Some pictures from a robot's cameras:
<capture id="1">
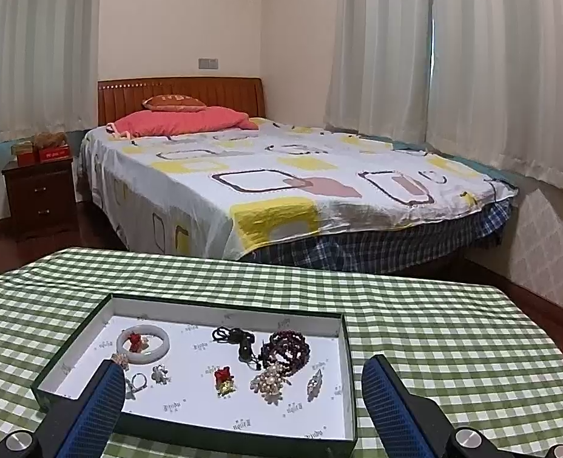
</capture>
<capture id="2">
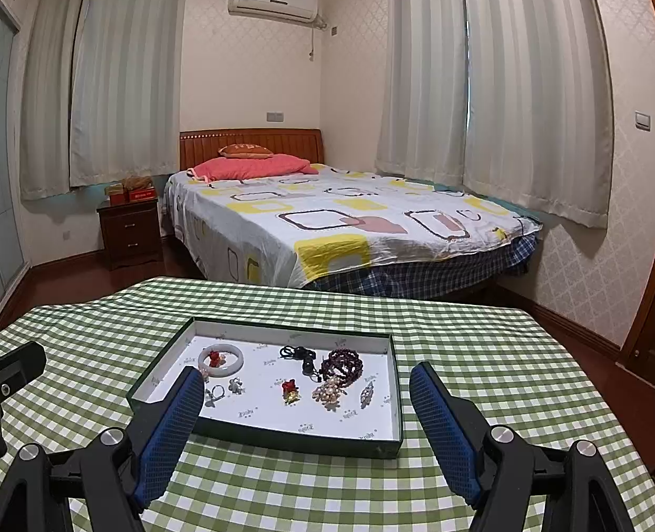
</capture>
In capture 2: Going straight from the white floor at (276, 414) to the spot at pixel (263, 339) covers 0.5 ft.
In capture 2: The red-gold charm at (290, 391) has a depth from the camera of 1.3 ft.
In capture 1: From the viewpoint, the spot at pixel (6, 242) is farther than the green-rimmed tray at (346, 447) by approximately 5.4 ft.
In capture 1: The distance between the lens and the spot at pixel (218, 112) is 8.1 ft.
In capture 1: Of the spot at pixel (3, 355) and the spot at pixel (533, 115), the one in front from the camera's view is the spot at pixel (3, 355).
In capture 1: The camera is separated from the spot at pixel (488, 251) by 5.6 ft.
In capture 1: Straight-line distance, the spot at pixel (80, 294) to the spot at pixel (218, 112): 7.0 ft.
